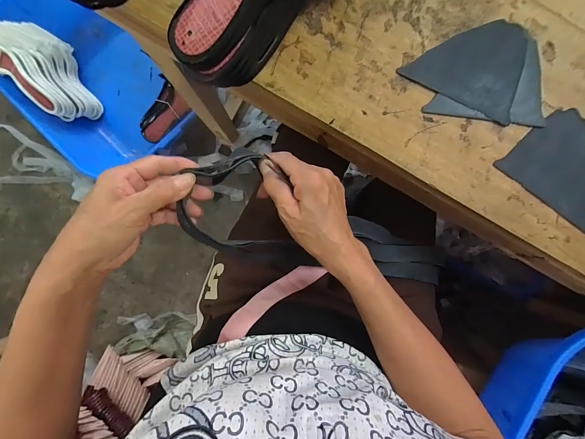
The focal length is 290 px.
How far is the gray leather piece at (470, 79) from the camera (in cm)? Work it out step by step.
Opposite edges: (400, 67), (510, 123)
Physical size ≈ 14.0 cm
Size in the image = √((510 − 400)² + (123 − 67)²) = 123 px
Distance = focal length × physical size ÷ size in the image = 290 × 14.0 ÷ 123 = 33.0 cm
